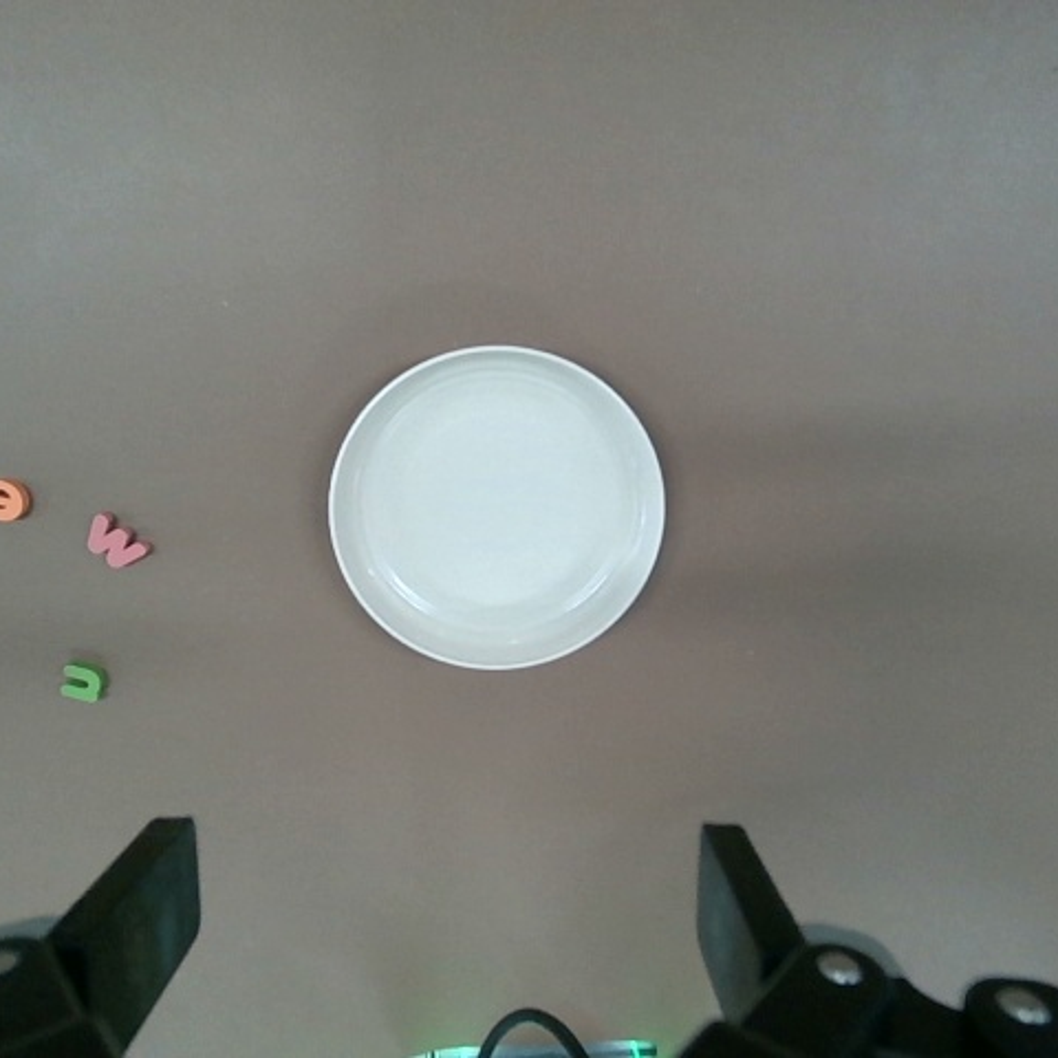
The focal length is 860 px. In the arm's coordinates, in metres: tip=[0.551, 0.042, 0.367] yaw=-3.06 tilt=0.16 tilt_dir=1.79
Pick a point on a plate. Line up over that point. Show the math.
Plate: at (494, 483)
Going straight down, the gripper lands at: (474, 470)
Error right in the image ≈ 0.012 m
Error up in the image ≈ -0.009 m
Image right, in the arm's axes = (cos(yaw), sin(yaw)) = (cos(-3.06), sin(-3.06)) = (-0.997, -0.082)
Image up, in the arm's axes = (-sin(yaw), cos(yaw)) = (0.082, -0.997)
Move = error right × image right + error up × image up = 0.012 × (-0.997, -0.082) + (-0.009) × (0.082, -0.997) = (-0.013, 0.008) m
Target = tip + move = (0.551, 0.042) + (-0.013, 0.008) = (0.538, 0.050) m
Length of the move = √((-0.013)² + 0.008²) = 0.015 m
Lined up already (within 0.02 m)? 0.015 < 0.02, so yes
